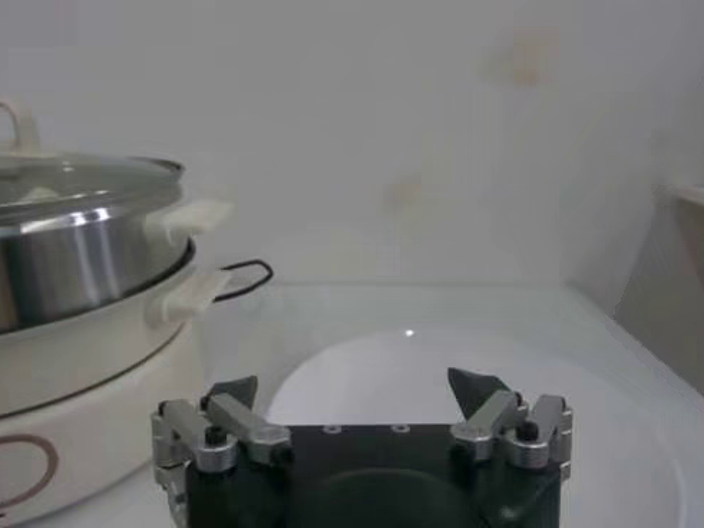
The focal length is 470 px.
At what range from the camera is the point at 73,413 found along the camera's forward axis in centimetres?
30.8

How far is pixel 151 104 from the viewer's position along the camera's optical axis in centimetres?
66.8

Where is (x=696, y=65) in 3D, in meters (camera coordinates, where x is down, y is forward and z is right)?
(-0.271, 0.664, 0.471)

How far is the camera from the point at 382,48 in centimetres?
65.2

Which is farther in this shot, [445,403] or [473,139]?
[473,139]

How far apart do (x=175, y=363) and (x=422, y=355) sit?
25.4 cm

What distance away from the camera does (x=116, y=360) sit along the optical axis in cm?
32.9

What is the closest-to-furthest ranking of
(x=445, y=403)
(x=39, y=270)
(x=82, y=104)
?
(x=39, y=270), (x=445, y=403), (x=82, y=104)

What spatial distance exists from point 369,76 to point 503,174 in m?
0.241

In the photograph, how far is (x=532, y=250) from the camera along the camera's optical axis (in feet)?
2.430

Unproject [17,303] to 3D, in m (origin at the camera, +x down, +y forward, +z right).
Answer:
(0.023, 0.269, -0.198)

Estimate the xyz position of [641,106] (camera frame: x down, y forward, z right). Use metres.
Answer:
(-0.221, 0.680, 0.407)

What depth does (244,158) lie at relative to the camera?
0.694 meters

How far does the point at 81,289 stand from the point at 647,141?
2.443 ft

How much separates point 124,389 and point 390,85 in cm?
52.4

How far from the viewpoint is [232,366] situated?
0.516 m

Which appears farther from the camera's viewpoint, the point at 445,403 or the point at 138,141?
the point at 138,141

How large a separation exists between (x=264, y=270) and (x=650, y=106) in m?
0.608

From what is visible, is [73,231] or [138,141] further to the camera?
[138,141]

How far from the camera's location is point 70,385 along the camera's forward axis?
30.6cm

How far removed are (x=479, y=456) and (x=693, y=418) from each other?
0.403 m

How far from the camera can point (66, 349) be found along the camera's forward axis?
297 millimetres

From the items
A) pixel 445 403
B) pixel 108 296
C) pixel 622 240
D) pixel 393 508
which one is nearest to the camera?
pixel 393 508
